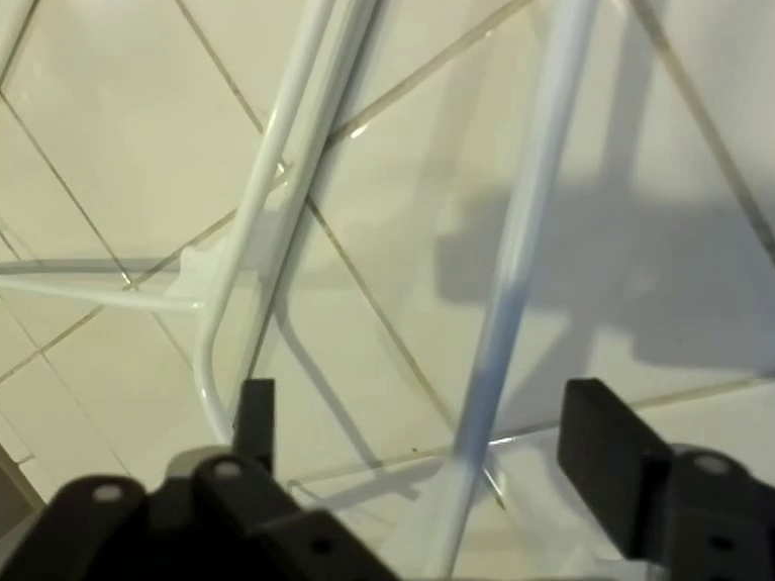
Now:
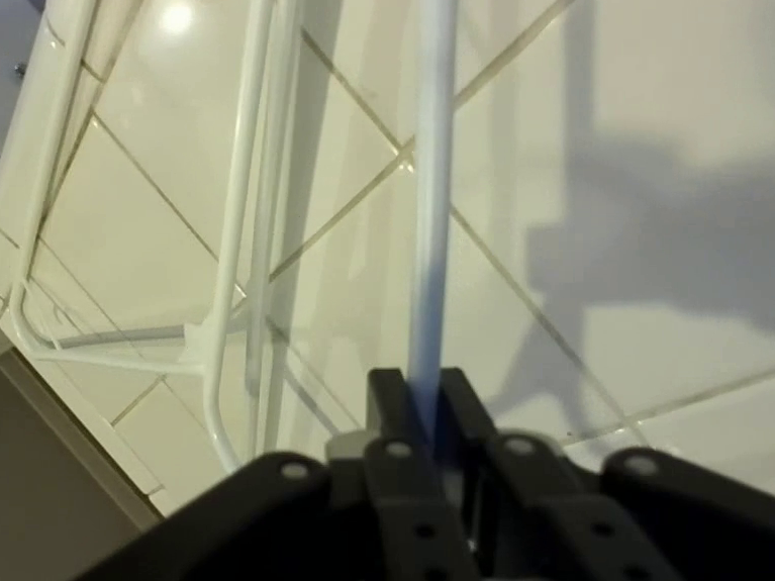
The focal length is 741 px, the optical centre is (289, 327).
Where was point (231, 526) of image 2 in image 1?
on the gripper
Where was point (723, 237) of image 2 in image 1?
[555, 286]
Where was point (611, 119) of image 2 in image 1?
[472, 165]
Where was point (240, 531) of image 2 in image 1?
on the gripper
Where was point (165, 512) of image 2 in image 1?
[32, 480]
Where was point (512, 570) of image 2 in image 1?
on the gripper
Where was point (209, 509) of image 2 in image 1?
on the gripper
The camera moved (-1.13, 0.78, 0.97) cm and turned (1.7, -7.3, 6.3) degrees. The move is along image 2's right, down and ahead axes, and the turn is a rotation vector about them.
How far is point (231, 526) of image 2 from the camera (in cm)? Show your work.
Same point in image 1: it moves with the camera, so can't triangulate
Estimated depth ≈ 10.4 cm
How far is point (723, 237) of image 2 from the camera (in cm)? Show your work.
Same point in image 1: (555, 286)
Lens distortion: small
With the camera's turn undone = (555, 286) rotated by (-1.7, 7.3, -6.3) degrees = (661, 270)
Parallax in x = 661 - 723 = -62 px
Pixels from centre = 661 - 289 = 372 px
Depth = (focal length · move right - pixels from centre · move ahead) / parallax = (741 · (-1.13) - 372 · 0.97) / (-62) = (-837.33 - 360.84) / (-62) = -1198.17 / (-62) = 19.3 cm
